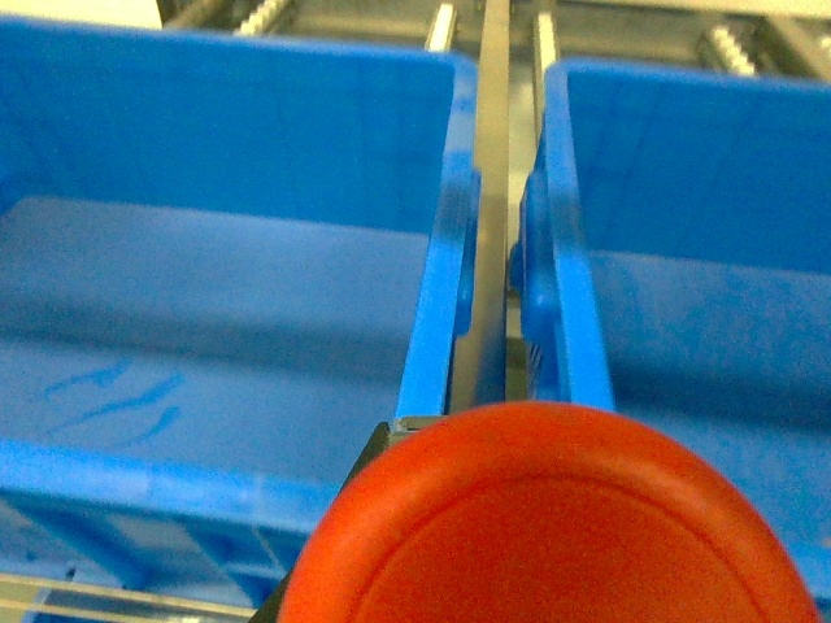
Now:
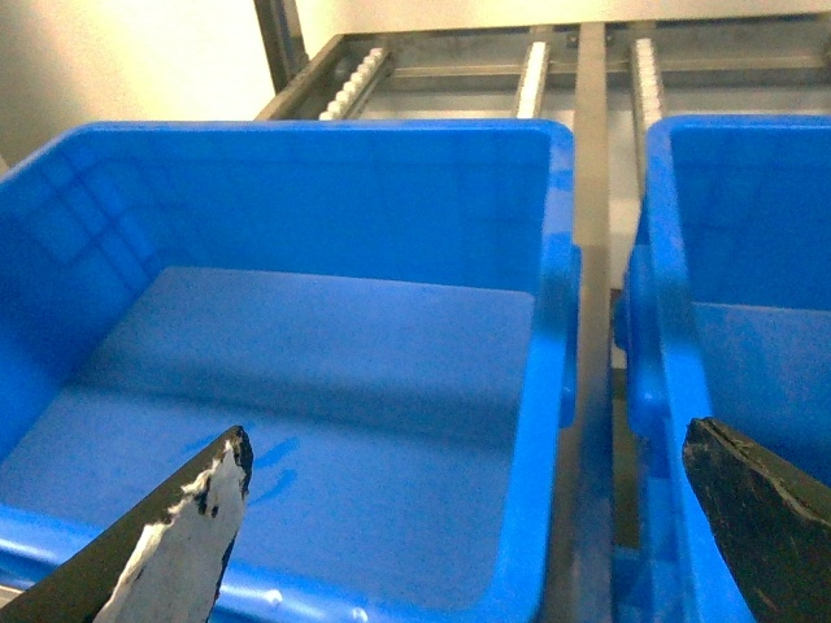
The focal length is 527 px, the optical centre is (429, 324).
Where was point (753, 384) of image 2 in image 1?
[631, 324]
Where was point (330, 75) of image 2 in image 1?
[226, 14]
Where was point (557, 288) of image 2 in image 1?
[456, 199]
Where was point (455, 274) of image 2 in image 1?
[355, 214]
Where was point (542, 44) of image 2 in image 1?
[449, 7]
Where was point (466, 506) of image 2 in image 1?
[362, 437]
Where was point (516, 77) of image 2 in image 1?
[422, 39]
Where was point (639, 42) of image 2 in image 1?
[540, 16]
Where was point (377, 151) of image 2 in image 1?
[274, 70]
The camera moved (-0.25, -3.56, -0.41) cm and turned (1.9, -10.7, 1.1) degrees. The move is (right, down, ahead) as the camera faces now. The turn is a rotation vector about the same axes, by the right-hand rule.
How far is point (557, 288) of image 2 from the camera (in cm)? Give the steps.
Match in image 1: (456, 199)
Lens distortion: small
Without the rotation = (456, 199) rotated by (-1.9, 10.7, -1.1) degrees = (554, 213)
Disparity in y = 213 - 288 = -75 px
Pixels from centre = 213 - 324 = -111 px
Depth = (focal length * move down - pixels from centre * move ahead) / disparity = (527 * (-3.56) - (-111) * (-0.41)) / (-75) = (-1876.12 - 45.51) / (-75) = -1921.63 / (-75) = 25.6 cm
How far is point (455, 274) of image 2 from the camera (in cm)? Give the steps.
Match in image 1: (355, 214)
Lens distortion: small
Without the rotation = (355, 214) rotated by (-1.9, 10.7, -1.1) degrees = (452, 234)
Disparity in y = 234 - 274 = -40 px
Pixels from centre = 234 - 324 = -90 px
Depth = (focal length * move down - pixels from centre * move ahead) / disparity = (527 * (-3.56) - (-90) * (-0.41)) / (-40) = (-1876.12 - 36.9) / (-40) = -1913.02 / (-40) = 47.8 cm
